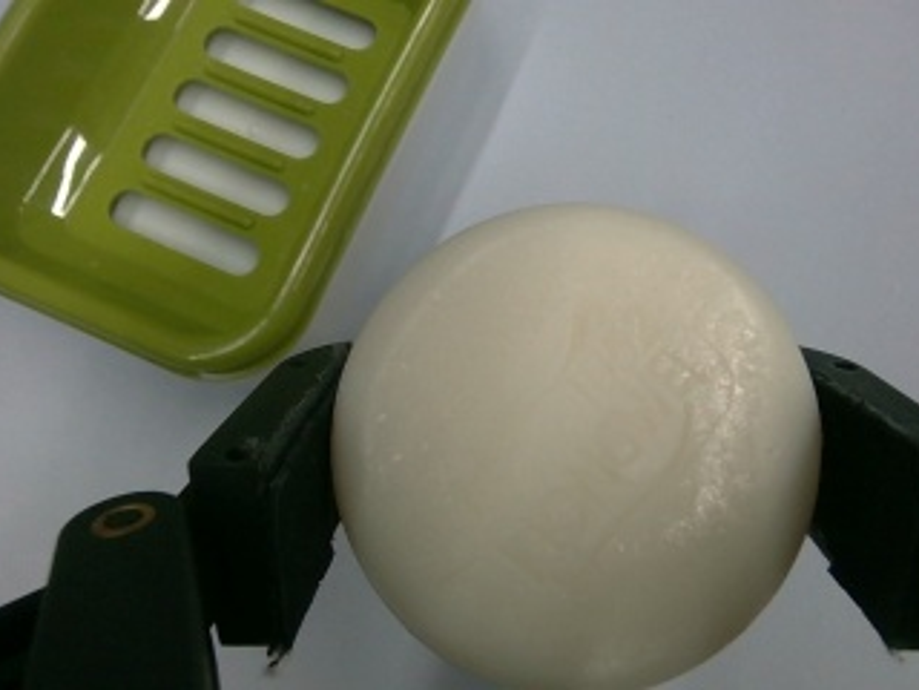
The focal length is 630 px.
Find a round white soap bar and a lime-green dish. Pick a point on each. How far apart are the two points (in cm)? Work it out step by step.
Round white soap bar: at (578, 441), depth ~ 7.4 cm
Lime-green dish: at (150, 159), depth ~ 17.0 cm
Gap in the image plane ~ 12.3 cm
Depth gap = 17.0 - 7.4 = 9.6 cm
Straight-line distance = sqrt(gap in the image plane**2 + depth gap**2) = sqrt(12.3**2 + 9.6**2) = 15.6 cm
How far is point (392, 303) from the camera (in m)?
0.083
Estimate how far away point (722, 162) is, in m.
0.179
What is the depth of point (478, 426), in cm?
7.6
